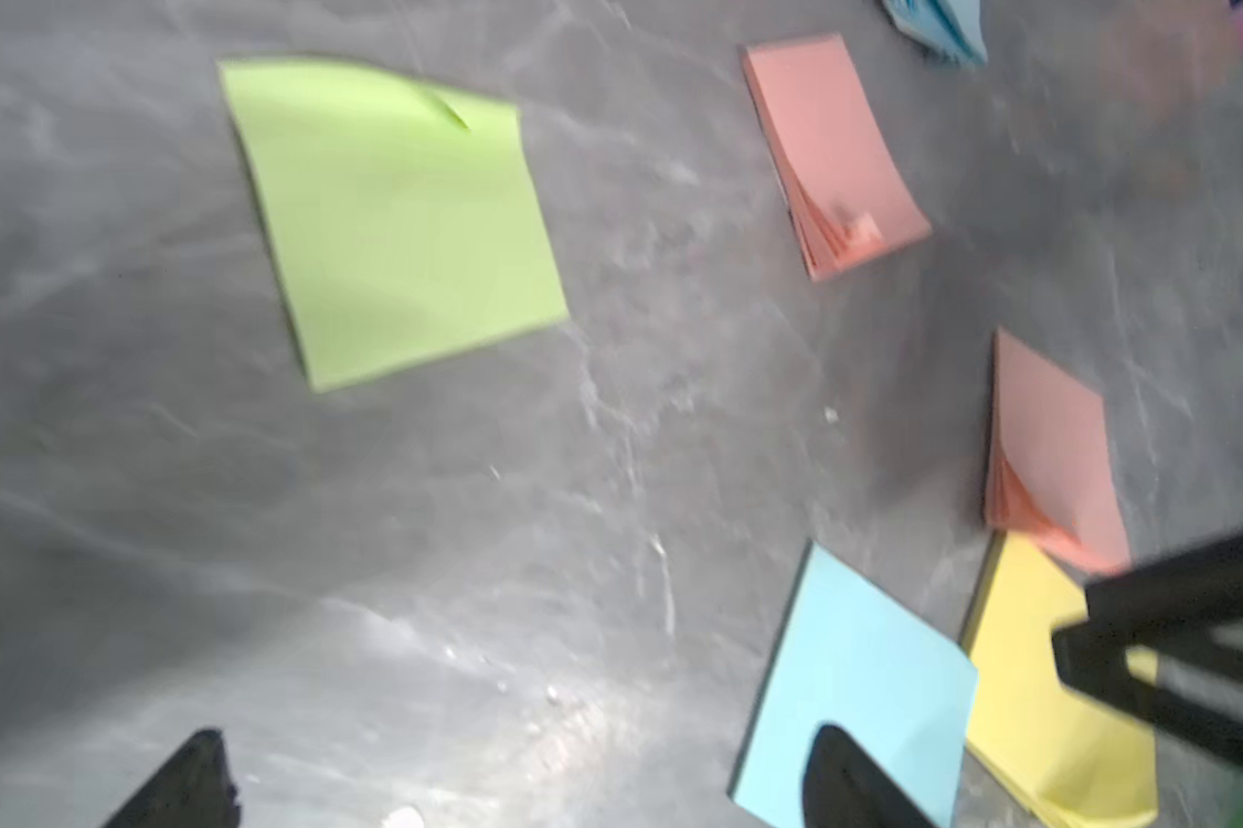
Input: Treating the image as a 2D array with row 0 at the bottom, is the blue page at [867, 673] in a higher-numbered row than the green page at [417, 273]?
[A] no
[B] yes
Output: A
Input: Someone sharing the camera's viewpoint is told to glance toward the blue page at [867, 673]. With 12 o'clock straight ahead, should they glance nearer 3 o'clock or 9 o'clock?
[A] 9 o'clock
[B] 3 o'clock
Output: B
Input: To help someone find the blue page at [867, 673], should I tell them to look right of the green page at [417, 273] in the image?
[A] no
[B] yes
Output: B
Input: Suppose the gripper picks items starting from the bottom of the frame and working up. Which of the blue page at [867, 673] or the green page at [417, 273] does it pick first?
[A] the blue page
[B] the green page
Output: A
